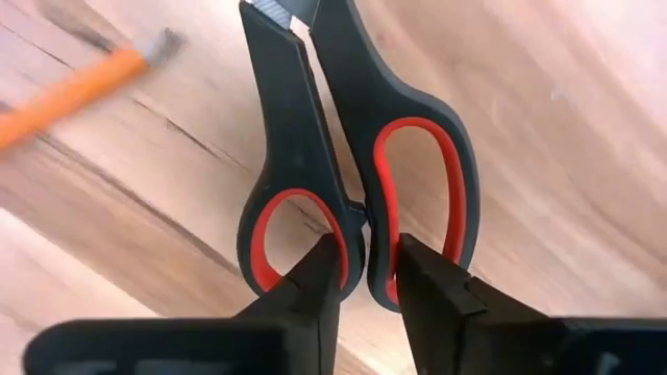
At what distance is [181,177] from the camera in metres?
0.125

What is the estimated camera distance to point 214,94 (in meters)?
0.114

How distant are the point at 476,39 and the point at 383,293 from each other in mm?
84

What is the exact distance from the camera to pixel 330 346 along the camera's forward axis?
78mm

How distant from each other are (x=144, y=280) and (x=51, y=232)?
1.63 inches

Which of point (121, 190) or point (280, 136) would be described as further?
point (121, 190)

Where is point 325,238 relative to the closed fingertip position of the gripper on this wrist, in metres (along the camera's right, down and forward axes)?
(-0.015, -0.004, -0.008)

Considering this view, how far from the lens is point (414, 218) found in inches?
4.91

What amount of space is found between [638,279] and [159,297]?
193 millimetres

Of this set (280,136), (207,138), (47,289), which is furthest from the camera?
(47,289)

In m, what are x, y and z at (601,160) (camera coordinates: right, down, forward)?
(0.088, -0.009, 0.113)

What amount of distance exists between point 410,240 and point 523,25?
0.239 ft

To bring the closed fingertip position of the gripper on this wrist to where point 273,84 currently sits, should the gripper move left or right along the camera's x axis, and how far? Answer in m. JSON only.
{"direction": "left", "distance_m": 0.028}

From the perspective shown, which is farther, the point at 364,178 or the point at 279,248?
the point at 279,248

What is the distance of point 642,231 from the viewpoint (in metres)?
0.121

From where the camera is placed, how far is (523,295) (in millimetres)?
133

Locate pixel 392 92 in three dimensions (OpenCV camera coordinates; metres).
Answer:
(0.014, -0.025, 0.090)

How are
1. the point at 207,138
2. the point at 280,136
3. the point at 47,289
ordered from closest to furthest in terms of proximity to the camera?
1. the point at 280,136
2. the point at 207,138
3. the point at 47,289

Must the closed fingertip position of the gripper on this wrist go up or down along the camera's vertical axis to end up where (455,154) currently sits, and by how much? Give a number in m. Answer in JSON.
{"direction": "up", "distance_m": 0.028}

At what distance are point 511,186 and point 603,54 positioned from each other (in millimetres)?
48

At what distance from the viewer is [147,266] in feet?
0.460

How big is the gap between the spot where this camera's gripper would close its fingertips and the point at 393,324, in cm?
5.2

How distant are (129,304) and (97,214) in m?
0.044

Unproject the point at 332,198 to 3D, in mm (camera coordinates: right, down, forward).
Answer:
(-2, 3, 95)

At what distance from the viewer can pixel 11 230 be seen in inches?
5.44

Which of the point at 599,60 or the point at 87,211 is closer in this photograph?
the point at 599,60

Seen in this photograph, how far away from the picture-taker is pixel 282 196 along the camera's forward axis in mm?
97
